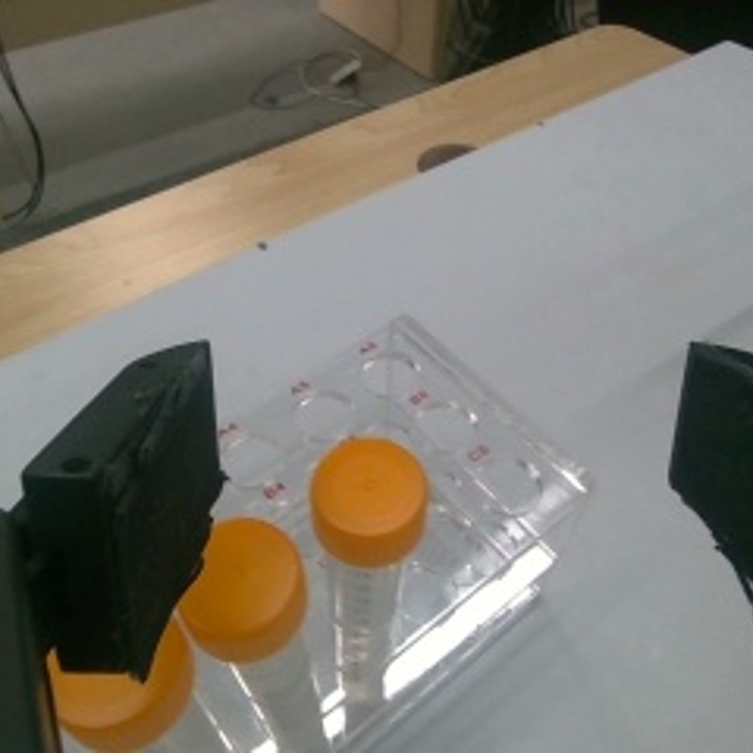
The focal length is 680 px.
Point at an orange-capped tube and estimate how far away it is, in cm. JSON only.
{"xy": [246, 600], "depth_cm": 10.6}
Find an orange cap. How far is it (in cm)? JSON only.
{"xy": [368, 478], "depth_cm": 11.9}
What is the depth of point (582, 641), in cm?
22.1
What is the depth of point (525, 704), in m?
0.209
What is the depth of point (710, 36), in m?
1.160
